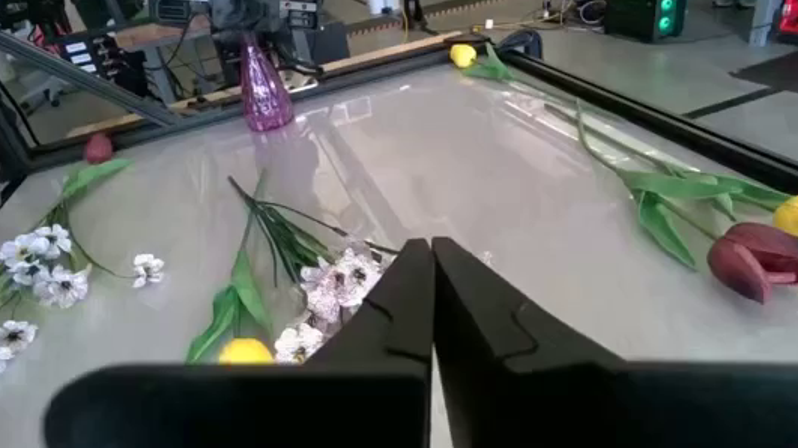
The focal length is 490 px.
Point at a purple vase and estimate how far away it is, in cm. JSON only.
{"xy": [266, 93], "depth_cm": 65.6}
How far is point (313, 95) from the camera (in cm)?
76.2
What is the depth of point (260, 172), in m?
0.56
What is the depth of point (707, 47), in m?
2.89
